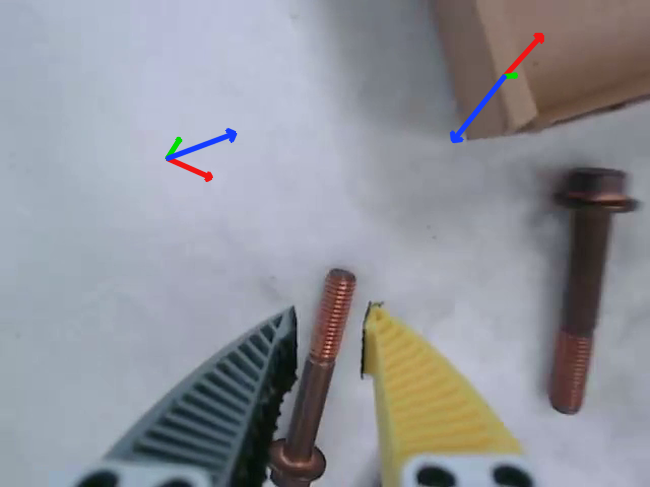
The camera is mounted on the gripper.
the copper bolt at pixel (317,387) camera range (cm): 15.1
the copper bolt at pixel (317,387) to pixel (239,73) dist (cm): 10.2
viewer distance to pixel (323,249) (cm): 14.8
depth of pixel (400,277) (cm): 14.6
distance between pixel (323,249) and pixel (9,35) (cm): 12.3
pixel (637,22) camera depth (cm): 12.3
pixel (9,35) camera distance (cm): 14.8
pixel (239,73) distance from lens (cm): 13.9
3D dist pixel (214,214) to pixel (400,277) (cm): 6.4
